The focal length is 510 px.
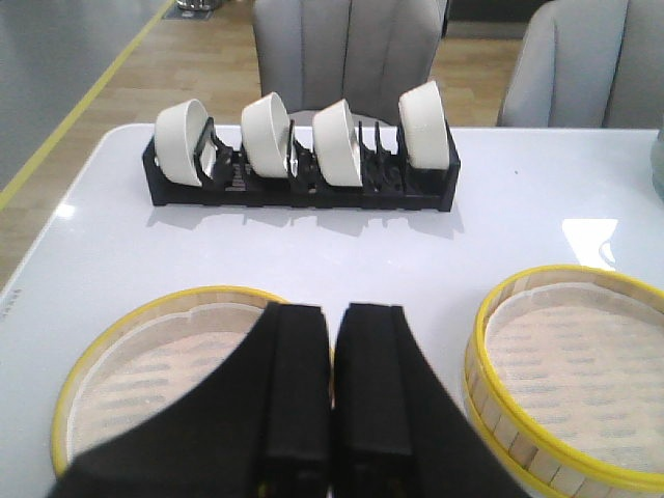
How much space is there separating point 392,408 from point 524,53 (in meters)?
0.98

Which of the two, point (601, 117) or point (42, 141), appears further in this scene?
point (42, 141)

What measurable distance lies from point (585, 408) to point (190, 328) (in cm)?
36.0

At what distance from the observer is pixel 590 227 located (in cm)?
66.6

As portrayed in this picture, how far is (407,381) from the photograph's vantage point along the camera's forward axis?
88 mm

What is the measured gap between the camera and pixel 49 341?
20.18 inches

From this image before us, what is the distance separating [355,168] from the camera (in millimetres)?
643

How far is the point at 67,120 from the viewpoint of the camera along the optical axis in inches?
98.00

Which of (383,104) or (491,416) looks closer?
(491,416)

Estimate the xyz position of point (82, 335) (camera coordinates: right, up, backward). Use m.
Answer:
(-0.254, -0.111, -0.519)

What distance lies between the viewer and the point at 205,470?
63mm

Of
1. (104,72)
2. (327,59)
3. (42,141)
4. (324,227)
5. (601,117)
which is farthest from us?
(104,72)

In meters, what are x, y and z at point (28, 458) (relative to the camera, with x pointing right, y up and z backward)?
(-0.252, -0.192, -0.423)

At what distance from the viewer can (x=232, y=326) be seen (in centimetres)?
49.4

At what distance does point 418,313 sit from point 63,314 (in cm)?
37.6

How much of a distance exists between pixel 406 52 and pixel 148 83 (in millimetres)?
1960

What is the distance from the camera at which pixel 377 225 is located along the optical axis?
0.66 meters

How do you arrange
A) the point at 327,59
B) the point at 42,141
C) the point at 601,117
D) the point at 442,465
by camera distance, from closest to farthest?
the point at 442,465 → the point at 601,117 → the point at 327,59 → the point at 42,141

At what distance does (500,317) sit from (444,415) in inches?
17.56

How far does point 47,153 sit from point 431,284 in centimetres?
220.9

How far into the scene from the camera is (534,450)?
0.39 m

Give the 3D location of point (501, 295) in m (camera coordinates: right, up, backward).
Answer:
(0.164, -0.067, -0.497)

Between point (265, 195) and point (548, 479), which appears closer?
point (548, 479)
